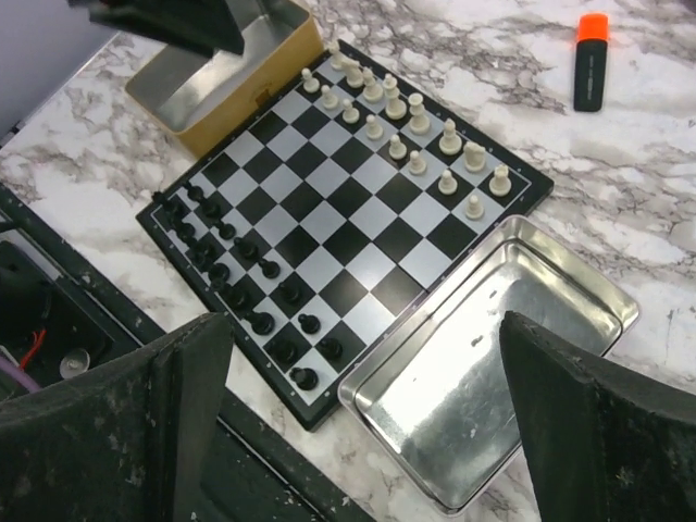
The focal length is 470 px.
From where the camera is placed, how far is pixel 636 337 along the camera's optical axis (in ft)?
1.099

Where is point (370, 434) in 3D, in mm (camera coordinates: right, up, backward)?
(17, -129, -351)

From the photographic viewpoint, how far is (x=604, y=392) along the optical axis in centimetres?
8.0

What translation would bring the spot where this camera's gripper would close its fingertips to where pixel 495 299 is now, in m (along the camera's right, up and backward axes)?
(0.113, -0.011, -0.220)

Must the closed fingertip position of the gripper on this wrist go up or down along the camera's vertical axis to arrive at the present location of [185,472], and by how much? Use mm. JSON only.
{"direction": "down", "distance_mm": 33}

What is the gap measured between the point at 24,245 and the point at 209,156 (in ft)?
0.760

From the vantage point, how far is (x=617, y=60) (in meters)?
0.429

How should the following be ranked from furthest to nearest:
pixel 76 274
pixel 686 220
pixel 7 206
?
1. pixel 7 206
2. pixel 76 274
3. pixel 686 220

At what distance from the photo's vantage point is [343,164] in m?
0.440

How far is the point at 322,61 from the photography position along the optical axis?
50.0 cm

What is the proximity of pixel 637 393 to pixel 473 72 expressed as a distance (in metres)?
0.447

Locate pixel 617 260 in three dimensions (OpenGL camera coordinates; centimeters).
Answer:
(21.4, 0.0, -35.9)

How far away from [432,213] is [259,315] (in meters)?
0.167

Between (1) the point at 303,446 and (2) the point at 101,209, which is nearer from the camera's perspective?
(1) the point at 303,446

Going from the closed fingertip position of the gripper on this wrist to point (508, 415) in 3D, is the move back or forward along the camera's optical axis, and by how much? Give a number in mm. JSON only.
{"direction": "forward", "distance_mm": 186}

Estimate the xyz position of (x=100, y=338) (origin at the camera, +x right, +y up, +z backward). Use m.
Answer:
(-0.229, -0.072, -0.451)

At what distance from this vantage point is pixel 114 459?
0.292 ft

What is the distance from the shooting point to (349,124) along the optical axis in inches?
17.97

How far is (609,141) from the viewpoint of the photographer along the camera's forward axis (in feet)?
1.311

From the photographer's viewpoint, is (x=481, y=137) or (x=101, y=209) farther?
(x=101, y=209)

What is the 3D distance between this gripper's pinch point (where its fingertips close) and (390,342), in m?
0.224

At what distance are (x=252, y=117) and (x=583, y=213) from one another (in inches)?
13.08

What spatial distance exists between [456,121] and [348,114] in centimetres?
10.2

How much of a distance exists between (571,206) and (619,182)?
4.6 cm

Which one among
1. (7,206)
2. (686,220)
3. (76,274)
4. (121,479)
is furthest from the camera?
(7,206)

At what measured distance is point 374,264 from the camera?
0.395 m
